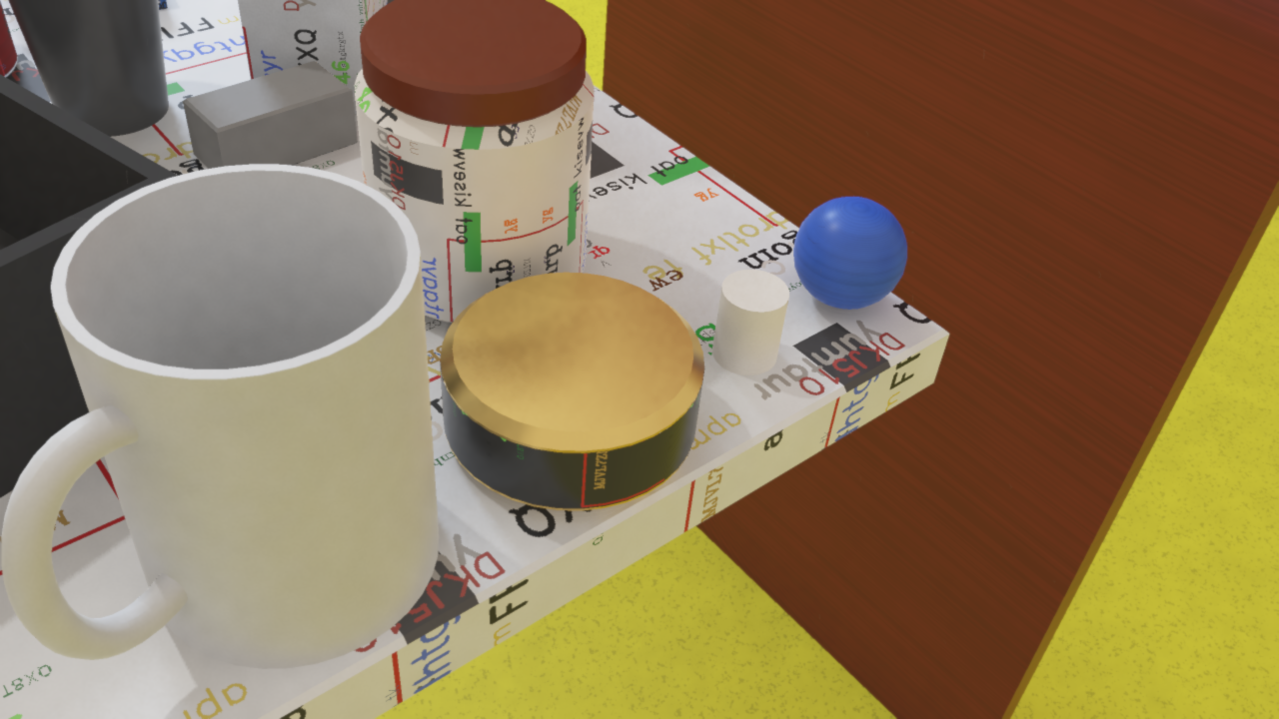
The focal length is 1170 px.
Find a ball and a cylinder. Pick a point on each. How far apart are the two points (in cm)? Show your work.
Ball: pixel (850, 253), depth ≈ 42.6 cm
Cylinder: pixel (749, 322), depth ≈ 40.6 cm
Gap across the image ≈ 4.6 cm
Depth gap = 42.6 - 40.6 = 2.0 cm
Total distance = sqrt(gap across the image^2 + depth gap^2) = sqrt(4.6^2 + 2.0^2) = 5.0 cm
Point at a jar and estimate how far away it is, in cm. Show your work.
Location: (479, 139)
Edge pixels: (362, 161), (590, 161)
Span in pixels = 590 - 362 = 228 px
Real span ≈ 7.8 cm
Depth = focal length * real span / span in pixels = 1170 * 7.8 / 228 = 40.0 cm
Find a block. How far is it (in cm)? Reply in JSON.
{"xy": [272, 119], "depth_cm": 48.2}
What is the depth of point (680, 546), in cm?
114.8
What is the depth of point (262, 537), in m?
0.28
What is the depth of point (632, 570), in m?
1.12
